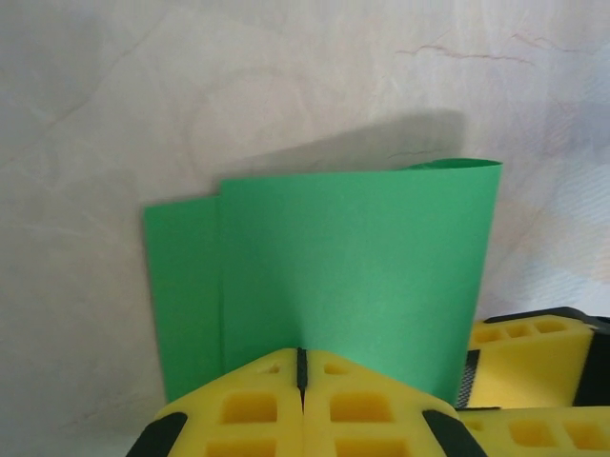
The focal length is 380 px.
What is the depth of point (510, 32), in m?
0.116
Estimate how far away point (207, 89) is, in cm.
6.5
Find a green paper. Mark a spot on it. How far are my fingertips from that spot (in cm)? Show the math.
Where the fingertips would meet: at (302, 371), depth: about 9.3 cm
Green paper: at (181, 230), depth: about 6.9 cm
Forward = object depth - fingertip depth = 6.9 - 9.3 = -2.4 cm
Right of the fingertips: about -2.3 cm
Down from the fingertips: about -3.5 cm
Straight-line distance = sqrt(forward^2 + right^2 + down^2) = sqrt((-2.4)^2 + (-2.3)^2 + (-3.5)^2) = 4.8 cm
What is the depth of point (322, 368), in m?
0.079
